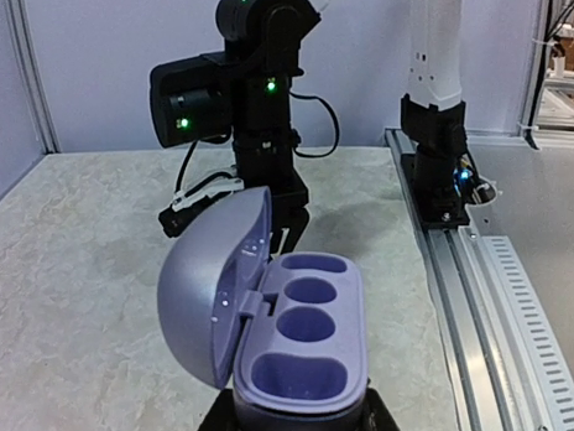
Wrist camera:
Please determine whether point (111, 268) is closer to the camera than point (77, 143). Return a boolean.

true

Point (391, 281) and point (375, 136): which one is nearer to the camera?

Point (391, 281) is in front.

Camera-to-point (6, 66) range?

It's 68.7cm away.

